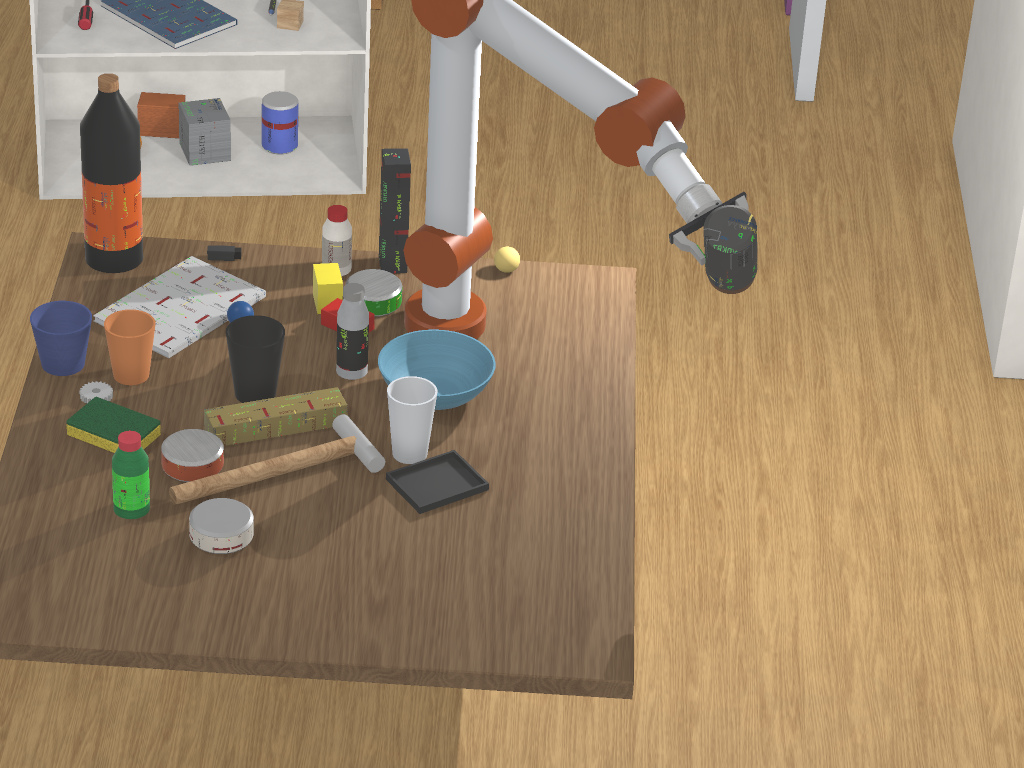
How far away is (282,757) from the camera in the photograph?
4.398 metres

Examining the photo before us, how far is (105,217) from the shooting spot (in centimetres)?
430.2

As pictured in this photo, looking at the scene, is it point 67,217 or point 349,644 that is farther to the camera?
point 67,217

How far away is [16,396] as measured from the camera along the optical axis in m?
5.138

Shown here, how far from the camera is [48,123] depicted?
5.921m

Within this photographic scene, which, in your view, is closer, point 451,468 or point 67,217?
point 451,468

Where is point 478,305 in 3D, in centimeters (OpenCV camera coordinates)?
(-5.0, -11.6, 427.2)

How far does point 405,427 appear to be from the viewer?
12.976ft

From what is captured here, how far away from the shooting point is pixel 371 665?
11.955 ft

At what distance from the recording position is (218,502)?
3.847 meters

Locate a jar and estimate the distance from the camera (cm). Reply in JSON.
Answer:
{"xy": [730, 249], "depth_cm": 387.0}

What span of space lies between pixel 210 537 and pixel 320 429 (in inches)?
12.68

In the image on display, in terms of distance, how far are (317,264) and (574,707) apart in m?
0.819

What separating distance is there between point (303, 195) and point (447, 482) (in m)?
1.891

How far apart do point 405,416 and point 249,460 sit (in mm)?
230

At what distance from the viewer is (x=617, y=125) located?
3998 millimetres

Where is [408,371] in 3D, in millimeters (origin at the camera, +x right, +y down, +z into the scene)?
(-150, -18, 4162)

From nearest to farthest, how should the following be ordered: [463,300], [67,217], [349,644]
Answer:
[349,644] → [463,300] → [67,217]

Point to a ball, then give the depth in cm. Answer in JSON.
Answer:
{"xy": [239, 310], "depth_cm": 422.9}
